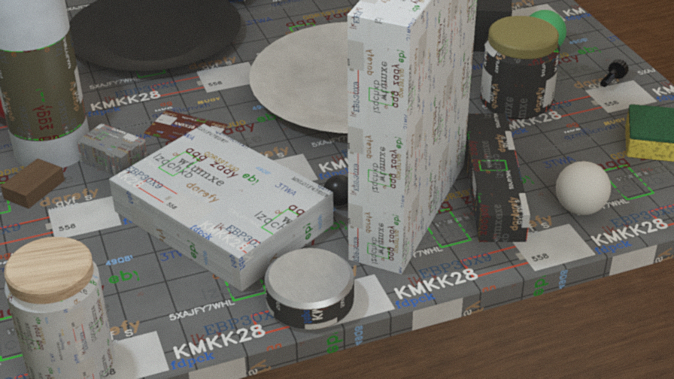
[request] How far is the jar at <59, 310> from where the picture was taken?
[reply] around 86.8 cm
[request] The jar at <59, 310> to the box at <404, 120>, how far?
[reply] around 33.8 cm
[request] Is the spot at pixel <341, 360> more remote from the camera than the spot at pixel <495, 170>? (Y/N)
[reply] Y
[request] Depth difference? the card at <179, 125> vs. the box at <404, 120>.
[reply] around 32.4 cm
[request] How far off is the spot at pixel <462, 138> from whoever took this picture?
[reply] around 115.7 cm
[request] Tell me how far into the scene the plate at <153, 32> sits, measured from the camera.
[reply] around 143.9 cm
